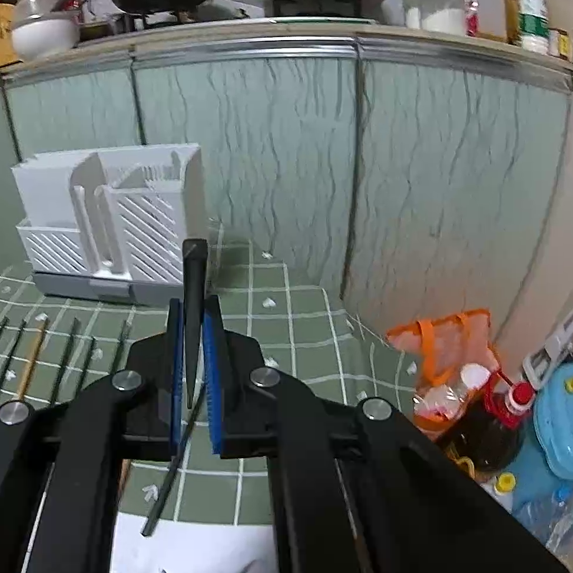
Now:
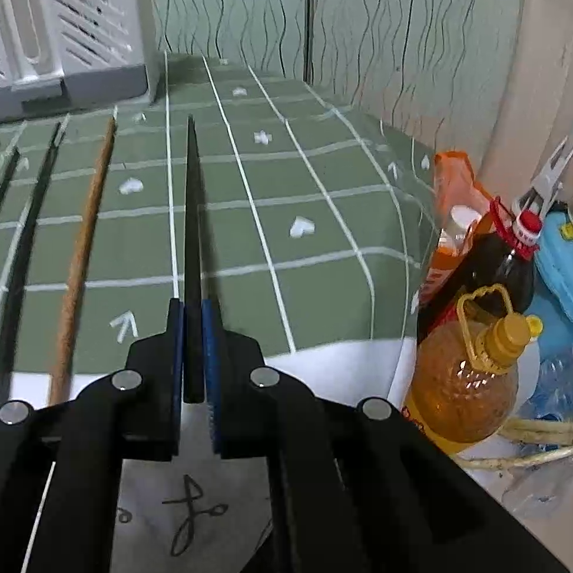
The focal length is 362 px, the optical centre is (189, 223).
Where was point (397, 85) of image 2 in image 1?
[432, 247]
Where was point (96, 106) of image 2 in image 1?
[156, 306]
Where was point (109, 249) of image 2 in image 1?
hidden
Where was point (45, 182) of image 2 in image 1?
hidden
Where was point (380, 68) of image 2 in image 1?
[417, 232]
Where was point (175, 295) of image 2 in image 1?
[181, 481]
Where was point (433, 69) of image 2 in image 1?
[468, 231]
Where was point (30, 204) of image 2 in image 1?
hidden
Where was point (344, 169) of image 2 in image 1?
hidden
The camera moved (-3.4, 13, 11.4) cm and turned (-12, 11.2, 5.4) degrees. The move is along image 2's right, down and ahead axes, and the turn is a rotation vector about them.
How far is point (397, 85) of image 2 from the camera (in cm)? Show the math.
Match in image 1: (432, 247)
Lens distortion: too large to triangulate
Depth by eye ≈ 55.3 cm
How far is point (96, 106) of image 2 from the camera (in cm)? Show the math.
Match in image 1: (156, 306)
Lens distortion: too large to triangulate
Depth by eye ≈ 32.9 cm
